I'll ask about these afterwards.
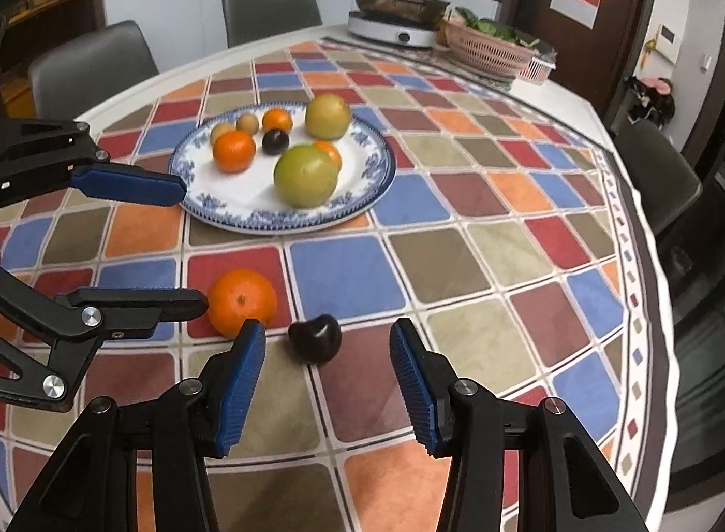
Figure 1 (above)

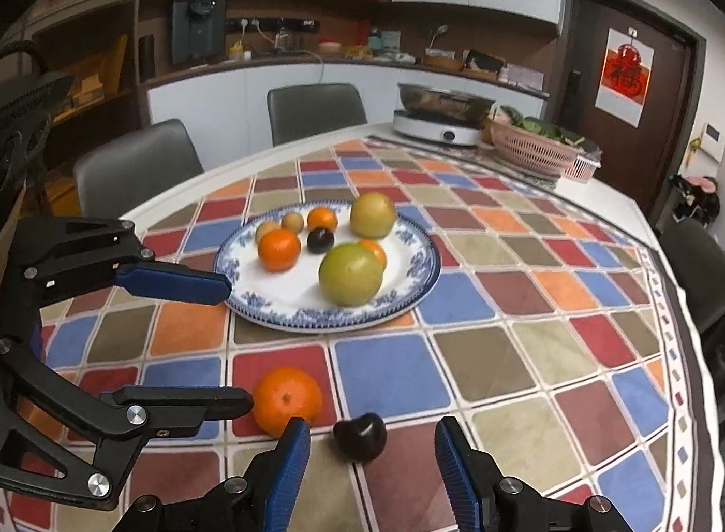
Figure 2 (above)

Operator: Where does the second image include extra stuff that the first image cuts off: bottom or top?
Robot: top
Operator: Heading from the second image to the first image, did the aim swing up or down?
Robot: down
